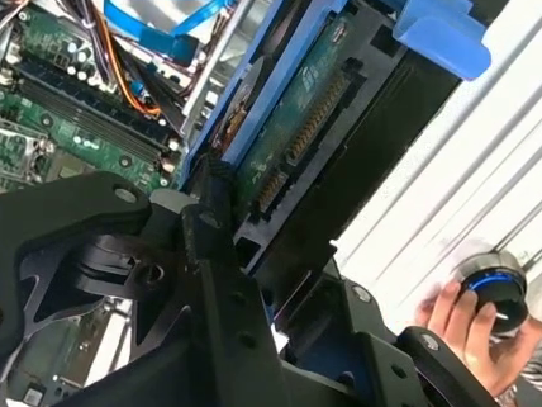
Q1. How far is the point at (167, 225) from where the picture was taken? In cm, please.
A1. 11.6 cm

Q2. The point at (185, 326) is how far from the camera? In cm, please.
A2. 8.8 cm

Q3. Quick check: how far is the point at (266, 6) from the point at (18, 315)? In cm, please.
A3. 23.0 cm

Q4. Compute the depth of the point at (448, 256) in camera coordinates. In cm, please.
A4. 51.3 cm

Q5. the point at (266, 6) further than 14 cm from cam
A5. yes

